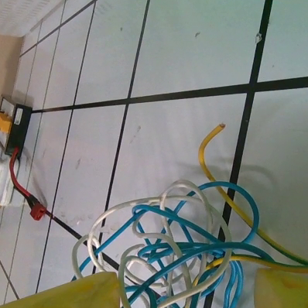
[request] How far would the fingers have to move in a straight line to touch the red-tipped lead at (x=23, y=193)? Reply in plain English.
[reply] From the end effector fingertips to the red-tipped lead at (x=23, y=193) it is 27.5 centimeters.
